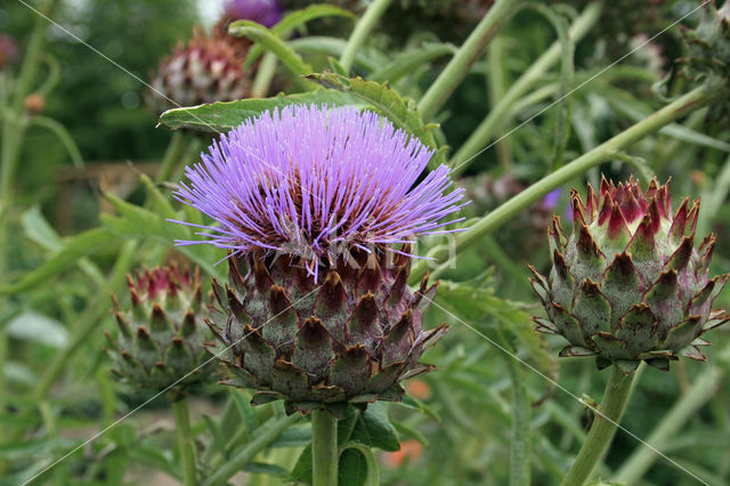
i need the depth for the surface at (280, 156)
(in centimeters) 27.8
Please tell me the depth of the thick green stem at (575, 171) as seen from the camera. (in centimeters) 32.8
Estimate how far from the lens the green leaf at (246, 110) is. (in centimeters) 28.8
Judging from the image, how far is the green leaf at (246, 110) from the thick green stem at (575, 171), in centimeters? 10.2
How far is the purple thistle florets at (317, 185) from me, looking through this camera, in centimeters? 27.6
